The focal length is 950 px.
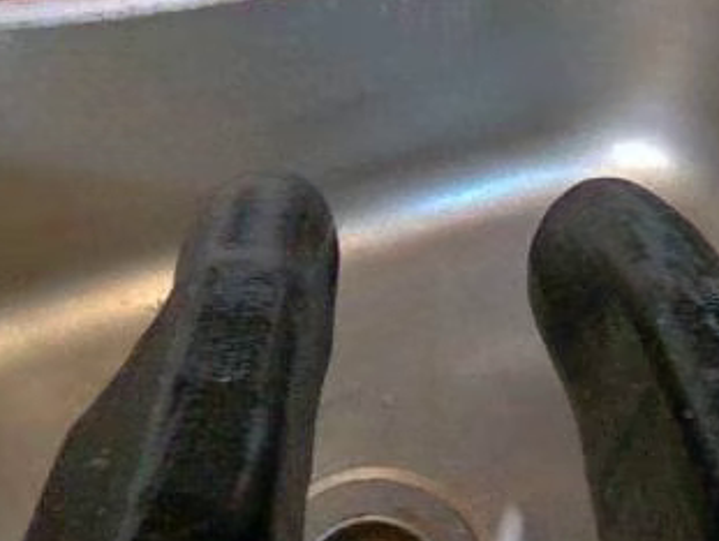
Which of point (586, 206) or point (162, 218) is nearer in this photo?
point (586, 206)

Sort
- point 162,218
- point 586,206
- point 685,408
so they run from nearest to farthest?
point 685,408
point 586,206
point 162,218

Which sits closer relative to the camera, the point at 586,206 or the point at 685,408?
the point at 685,408

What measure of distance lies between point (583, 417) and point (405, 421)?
267mm

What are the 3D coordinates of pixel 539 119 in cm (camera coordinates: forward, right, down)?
(36.3, 7.1, -6.0)

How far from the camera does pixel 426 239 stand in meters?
0.386

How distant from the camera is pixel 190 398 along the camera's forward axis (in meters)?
0.065

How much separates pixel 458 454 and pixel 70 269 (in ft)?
0.543

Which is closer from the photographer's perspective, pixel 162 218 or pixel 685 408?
pixel 685 408

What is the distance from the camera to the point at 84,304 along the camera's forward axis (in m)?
0.377

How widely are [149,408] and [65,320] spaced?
329mm

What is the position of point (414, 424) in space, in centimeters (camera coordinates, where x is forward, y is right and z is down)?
(35.2, 2.0, 5.6)

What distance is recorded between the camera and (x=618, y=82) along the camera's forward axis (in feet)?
1.149

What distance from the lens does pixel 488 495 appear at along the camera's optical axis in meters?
0.336

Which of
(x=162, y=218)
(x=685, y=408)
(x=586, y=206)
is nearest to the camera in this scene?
(x=685, y=408)

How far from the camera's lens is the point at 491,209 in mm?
385

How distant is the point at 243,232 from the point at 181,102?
0.248m

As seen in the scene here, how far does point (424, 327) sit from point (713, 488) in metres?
0.309

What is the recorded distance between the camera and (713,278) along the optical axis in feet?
0.254

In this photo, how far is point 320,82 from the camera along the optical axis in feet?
1.068

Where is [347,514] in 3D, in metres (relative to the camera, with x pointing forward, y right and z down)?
(0.339, -0.004, 0.085)

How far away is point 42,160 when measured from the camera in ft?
1.074
